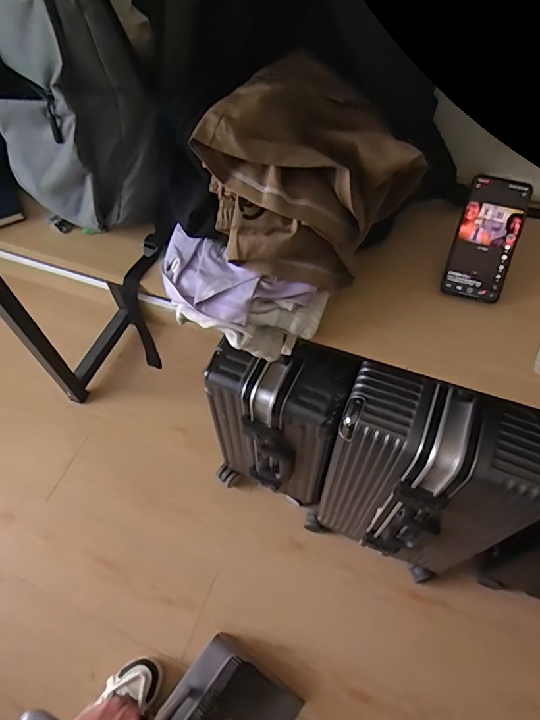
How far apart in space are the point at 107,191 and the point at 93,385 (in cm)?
82.1

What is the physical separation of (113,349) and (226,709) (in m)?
0.960

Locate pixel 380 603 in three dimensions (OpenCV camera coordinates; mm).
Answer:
(260, 571, 1095)

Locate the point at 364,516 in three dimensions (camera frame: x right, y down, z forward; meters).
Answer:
(0.187, 0.310, 0.922)

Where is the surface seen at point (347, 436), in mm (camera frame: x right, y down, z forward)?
(113, 111, 681)

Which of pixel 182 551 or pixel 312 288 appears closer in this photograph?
pixel 312 288

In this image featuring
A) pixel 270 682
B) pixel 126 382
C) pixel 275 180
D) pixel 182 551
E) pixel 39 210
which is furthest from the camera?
pixel 126 382

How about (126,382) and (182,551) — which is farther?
(126,382)

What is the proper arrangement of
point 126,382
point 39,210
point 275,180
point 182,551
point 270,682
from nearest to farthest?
point 275,180 → point 39,210 → point 270,682 → point 182,551 → point 126,382

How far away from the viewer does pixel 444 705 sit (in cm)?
96.4

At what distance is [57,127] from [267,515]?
3.099 feet

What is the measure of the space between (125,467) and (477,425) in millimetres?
928

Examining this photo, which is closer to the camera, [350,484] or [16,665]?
[350,484]

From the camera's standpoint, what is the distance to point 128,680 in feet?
3.102

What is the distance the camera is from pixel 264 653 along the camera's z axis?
3.148 feet

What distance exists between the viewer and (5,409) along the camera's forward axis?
4.424ft

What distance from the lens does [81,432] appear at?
130.4cm

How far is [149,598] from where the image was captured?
1.098 metres

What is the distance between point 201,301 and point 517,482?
1.539 feet

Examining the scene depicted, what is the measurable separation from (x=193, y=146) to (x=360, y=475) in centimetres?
54.7

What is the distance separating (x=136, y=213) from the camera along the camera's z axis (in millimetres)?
698

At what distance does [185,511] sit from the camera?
3.893 feet

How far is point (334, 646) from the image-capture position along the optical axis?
3.478 feet
